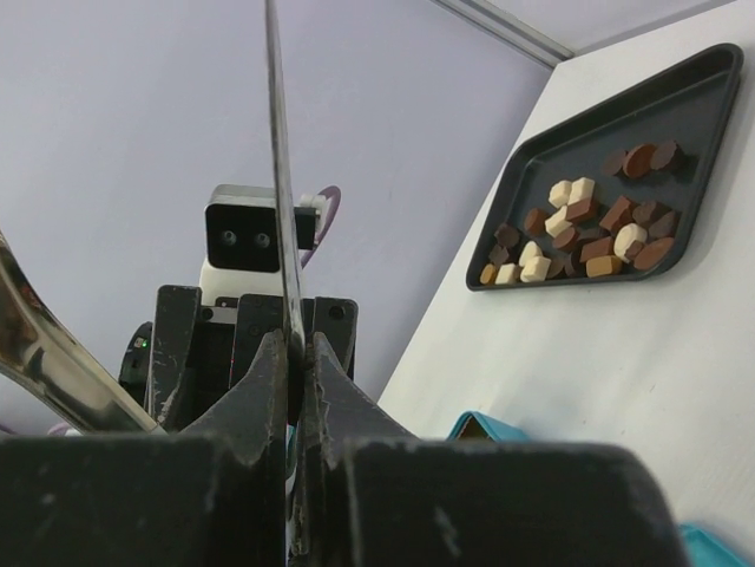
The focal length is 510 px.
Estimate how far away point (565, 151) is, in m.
0.684
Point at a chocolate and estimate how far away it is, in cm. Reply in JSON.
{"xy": [654, 251], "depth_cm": 44.5}
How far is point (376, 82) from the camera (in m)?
0.828
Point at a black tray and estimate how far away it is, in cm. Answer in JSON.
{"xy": [675, 106], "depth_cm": 52.3}
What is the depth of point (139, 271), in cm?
86.6
